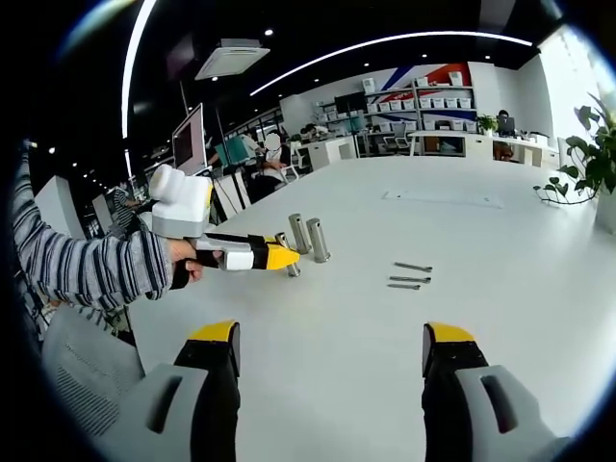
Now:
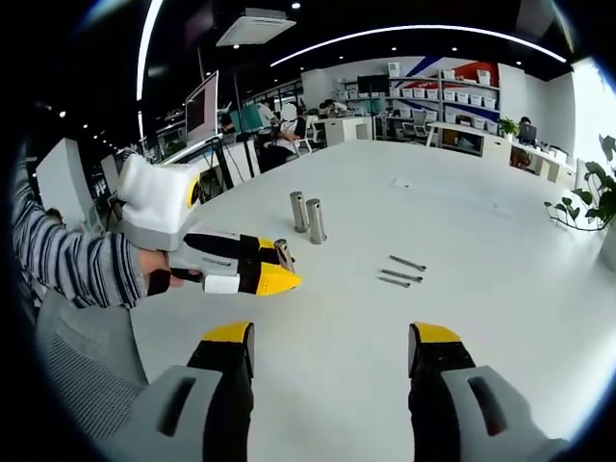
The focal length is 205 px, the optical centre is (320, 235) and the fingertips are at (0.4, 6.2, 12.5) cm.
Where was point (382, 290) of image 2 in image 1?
[391, 296]
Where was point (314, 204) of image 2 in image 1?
[314, 223]
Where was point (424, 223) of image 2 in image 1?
[422, 228]
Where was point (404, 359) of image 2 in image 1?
[418, 360]
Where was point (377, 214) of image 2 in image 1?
[375, 226]
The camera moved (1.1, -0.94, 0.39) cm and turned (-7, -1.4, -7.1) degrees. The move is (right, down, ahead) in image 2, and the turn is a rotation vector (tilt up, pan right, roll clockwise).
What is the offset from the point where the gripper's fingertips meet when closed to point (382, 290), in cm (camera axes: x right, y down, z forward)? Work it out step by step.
Match in image 1: (391, 296)
Lens distortion: too large to triangulate
Depth ~ 21.5 cm
Right of the camera ~ 6.9 cm
Down from the camera ~ 6.1 cm
Offset = (right, down, depth) - fingertips = (6.9, 6.1, 21.5) - (0.4, 6.2, 12.5) = (6.5, -0.1, 9.0) cm
If I closed now, would that point be between the fingertips? no
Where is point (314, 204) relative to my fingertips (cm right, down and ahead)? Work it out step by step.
Match in image 1: (314, 223)
Lens distortion: small
Corrected for the turn = (314, 223) rotated by (7, 1.4, 7.1) degrees = (322, 197)
Disparity in x = 322 - 314 = 8 px, too small to triangulate
Depth ~ 26.8 cm
Right of the camera = (x - centre x) * depth / focal length = (314 - 320) * 26.8 / 205 = -0.8 cm
Down from the camera = (y - centre y) * depth / focal length = (204 - 235) * 26.8 / 205 = -4.1 cm
Offset = (right, down, depth) - fingertips = (-0.8, -4.1, 26.8) - (0.4, 6.2, 12.5) = (-1.2, -10.3, 14.3) cm
If I closed now, would that point be between the fingertips? no
